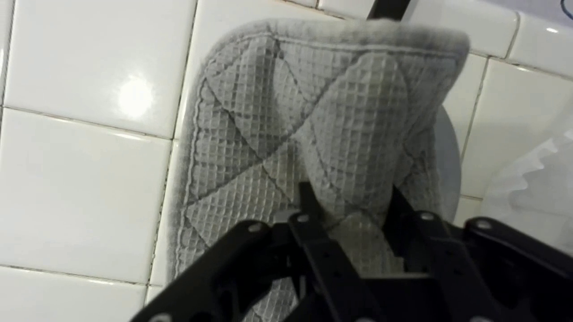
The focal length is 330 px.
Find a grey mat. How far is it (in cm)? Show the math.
Pixel: (273, 143)
Endpoints: (179, 150), (436, 151)
Size in pixels = √((436 − 179)² + (151 − 150)²) = 257 px
Physical size ≈ 12.2 cm
Depth = focal length × physical size / size in pixels = 330 × 12.2 / 257 = 15.7 cm
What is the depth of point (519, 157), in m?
0.267
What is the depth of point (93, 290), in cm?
24.4
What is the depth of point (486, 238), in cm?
11.4
